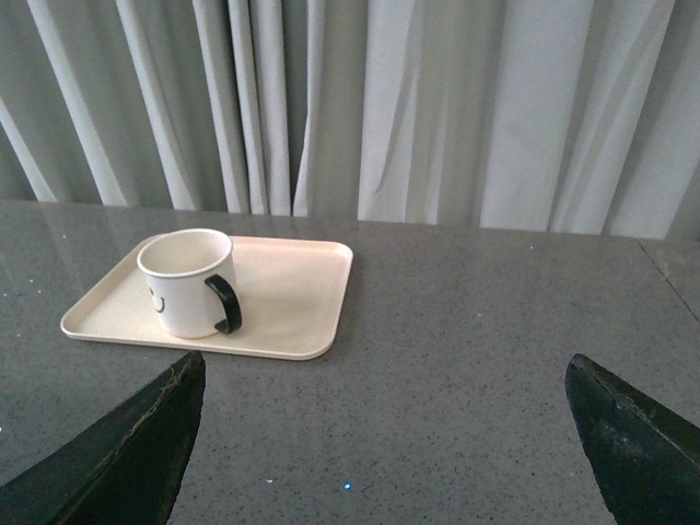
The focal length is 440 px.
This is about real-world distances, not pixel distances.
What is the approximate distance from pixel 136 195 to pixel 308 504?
0.647 metres

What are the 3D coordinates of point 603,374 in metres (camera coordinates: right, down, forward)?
(0.052, 0.022, 0.088)

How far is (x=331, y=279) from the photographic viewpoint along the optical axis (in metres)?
0.555

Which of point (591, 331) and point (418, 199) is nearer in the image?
point (591, 331)

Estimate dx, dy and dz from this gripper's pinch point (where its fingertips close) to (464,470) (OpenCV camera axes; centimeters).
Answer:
(7.9, 13.3, 23.0)

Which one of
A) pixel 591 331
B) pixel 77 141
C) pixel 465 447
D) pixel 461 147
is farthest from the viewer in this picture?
pixel 77 141

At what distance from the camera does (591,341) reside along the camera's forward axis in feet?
1.479

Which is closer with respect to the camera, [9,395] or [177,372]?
[177,372]

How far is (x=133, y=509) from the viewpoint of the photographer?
0.072 metres

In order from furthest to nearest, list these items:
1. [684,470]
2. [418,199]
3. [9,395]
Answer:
[418,199] → [9,395] → [684,470]

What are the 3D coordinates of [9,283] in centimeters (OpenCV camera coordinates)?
(-43.8, 2.1, 55.4)

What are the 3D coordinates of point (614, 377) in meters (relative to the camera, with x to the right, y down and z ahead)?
(0.054, 0.023, 0.088)

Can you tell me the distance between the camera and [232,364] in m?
0.428

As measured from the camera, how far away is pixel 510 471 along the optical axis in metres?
0.330

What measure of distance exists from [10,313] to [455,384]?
19.89 inches

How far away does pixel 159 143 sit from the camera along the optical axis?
68.2cm

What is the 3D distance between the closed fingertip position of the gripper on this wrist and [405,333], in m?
0.373

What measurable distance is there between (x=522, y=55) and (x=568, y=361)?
1.176ft

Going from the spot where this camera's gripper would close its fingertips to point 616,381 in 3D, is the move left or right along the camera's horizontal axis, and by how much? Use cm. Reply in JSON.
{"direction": "right", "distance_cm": 4.6}

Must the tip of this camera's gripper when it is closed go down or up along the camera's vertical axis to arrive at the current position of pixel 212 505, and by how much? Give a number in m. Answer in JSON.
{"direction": "down", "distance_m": 0.148}

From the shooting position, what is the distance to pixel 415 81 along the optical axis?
539 mm

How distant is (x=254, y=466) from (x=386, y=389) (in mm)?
132

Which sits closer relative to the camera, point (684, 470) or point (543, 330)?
point (684, 470)

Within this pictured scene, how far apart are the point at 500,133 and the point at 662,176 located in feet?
0.729

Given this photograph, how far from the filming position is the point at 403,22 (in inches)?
19.70

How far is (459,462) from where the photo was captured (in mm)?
337

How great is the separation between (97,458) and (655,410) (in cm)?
9.4
